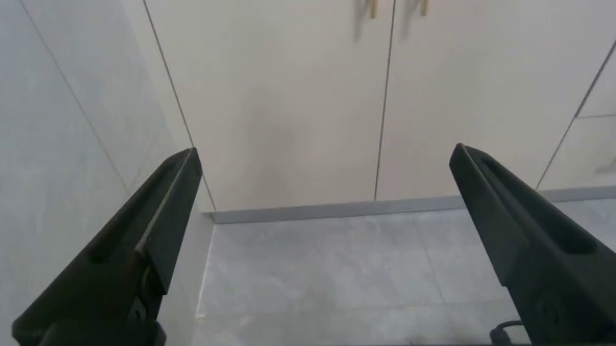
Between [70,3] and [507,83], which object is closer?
[70,3]

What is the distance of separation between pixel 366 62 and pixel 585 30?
372mm

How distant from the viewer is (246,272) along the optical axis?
2.682ft

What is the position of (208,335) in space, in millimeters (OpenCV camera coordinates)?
(-210, 344, 715)

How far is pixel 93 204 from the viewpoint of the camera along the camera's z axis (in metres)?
0.43

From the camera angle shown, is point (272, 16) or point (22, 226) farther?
point (272, 16)

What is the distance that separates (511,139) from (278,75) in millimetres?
514

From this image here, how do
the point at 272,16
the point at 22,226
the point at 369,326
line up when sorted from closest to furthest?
the point at 22,226 < the point at 272,16 < the point at 369,326

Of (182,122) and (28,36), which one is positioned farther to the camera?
(182,122)

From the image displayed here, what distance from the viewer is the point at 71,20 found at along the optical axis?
404 millimetres

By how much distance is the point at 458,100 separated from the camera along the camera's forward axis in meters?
0.66

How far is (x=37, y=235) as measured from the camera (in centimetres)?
34.0

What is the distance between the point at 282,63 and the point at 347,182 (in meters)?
0.32

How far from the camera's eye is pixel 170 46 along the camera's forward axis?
0.56 metres

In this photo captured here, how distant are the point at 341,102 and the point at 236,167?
0.884 ft

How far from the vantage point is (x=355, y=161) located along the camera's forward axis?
2.442 ft

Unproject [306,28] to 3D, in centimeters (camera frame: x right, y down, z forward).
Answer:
(-0.1, -23.4, 54.9)

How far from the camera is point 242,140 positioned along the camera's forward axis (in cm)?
69.5

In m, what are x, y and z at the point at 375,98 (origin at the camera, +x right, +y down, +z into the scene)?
(0.128, -0.140, 0.640)

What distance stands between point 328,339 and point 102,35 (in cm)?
67.4

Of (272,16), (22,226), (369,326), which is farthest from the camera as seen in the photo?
(369,326)

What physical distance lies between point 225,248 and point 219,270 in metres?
0.06

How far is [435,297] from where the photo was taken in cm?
76.1
